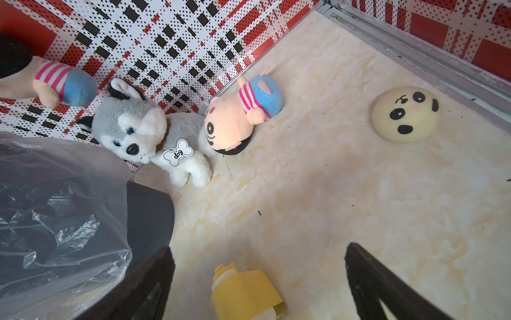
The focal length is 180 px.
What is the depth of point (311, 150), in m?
0.313
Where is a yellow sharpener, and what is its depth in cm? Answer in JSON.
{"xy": [246, 291], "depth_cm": 21.4}
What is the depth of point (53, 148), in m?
0.277
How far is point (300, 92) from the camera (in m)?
0.374
